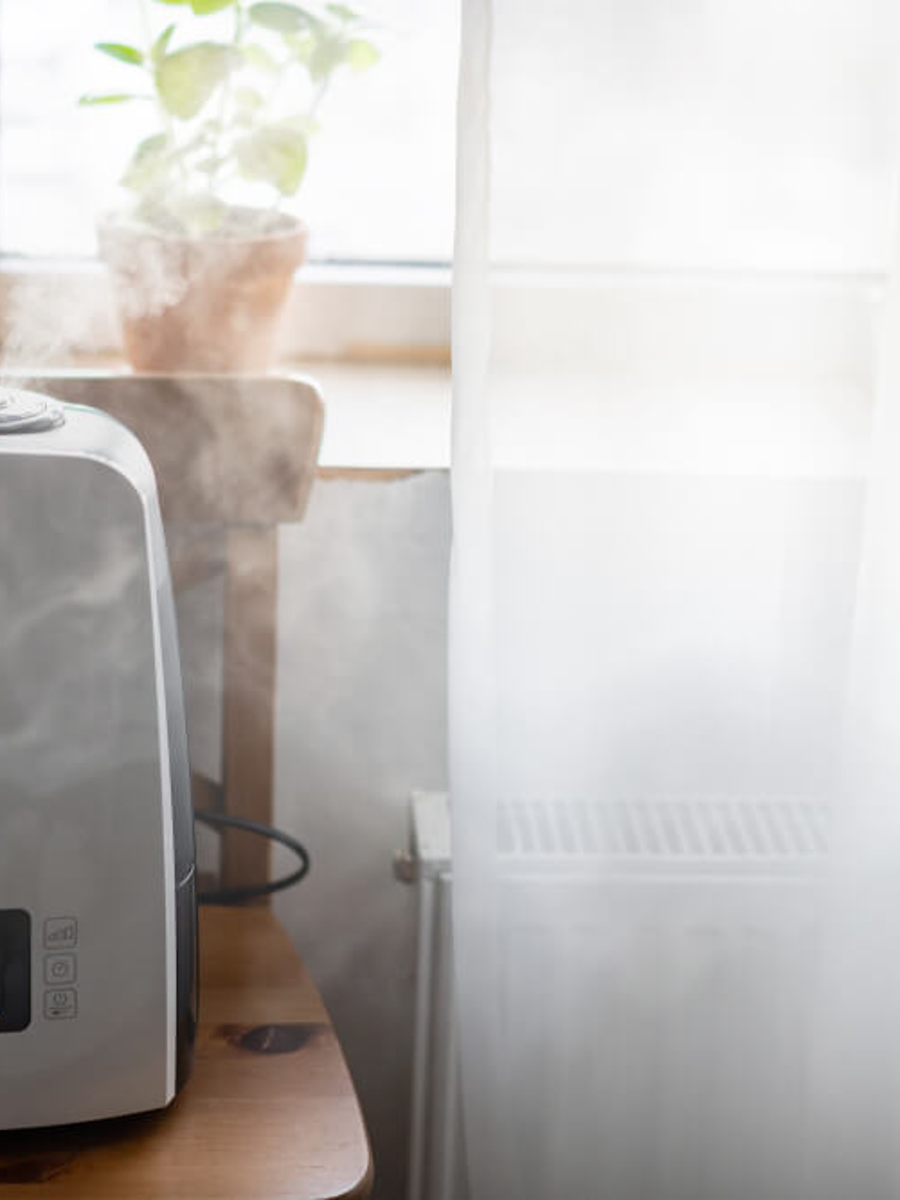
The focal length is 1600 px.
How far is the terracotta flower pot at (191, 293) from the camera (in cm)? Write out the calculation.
Opposite edges: (101, 250), (306, 250)
Physical size ≈ 14.8 cm
Size in the image = 306 − 101 = 205 px
Depth = focal length × physical size / size in the image = 1600 × 14.8 / 205 = 115.5 cm
